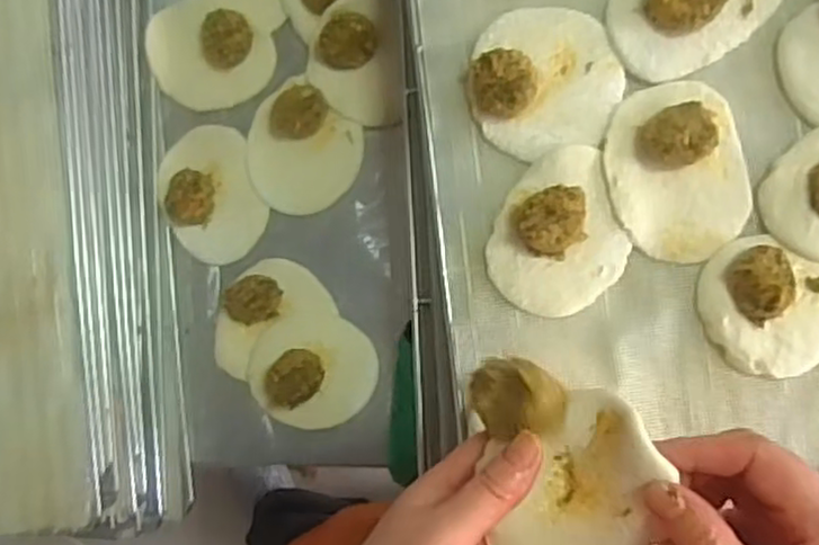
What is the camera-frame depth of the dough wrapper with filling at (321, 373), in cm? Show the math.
Opposite edges: (246, 376), (379, 375)
Real span across the view ≈ 10.0 cm
Apparent span = sqrt((379 - 246)^2 + (376 - 375)^2) = 133 px
Focal length ≈ 800 px
Depth = focal length * real span / apparent span = 800 * 10.0 / 133 = 60.2 cm
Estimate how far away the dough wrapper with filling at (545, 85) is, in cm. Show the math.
Opposite edges: (464, 85), (627, 85)
Real span across the view ≈ 10.2 cm
Apparent span = 627 - 464 = 163 px
Depth = focal length * real span / apparent span = 800 * 10.2 / 163 = 50.1 cm
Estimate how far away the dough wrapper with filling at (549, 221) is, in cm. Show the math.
Opposite edges: (559, 147), (559, 319)
Real span across the view ≈ 10.6 cm
Apparent span = 319 - 147 = 172 px
Depth = focal length * real span / apparent span = 800 * 10.6 / 172 = 49.3 cm
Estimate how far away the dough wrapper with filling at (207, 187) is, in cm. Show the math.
Opposite edges: (214, 124), (214, 267)
Real span across the view ≈ 11.1 cm
Apparent span = 267 - 124 = 143 px
Depth = focal length * real span / apparent span = 800 * 11.1 / 143 = 62.1 cm
